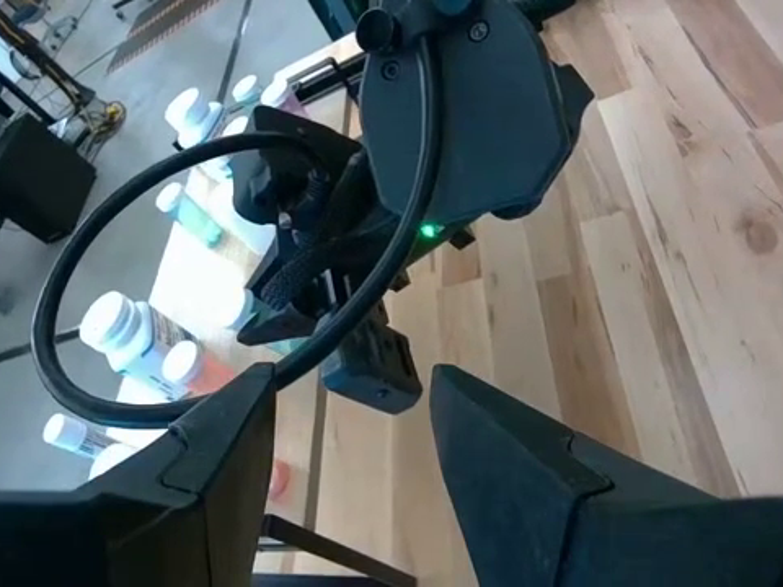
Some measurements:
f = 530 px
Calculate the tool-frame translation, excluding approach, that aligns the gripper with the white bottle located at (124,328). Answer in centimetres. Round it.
13 left, 8 down

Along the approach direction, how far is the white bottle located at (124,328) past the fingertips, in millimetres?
219

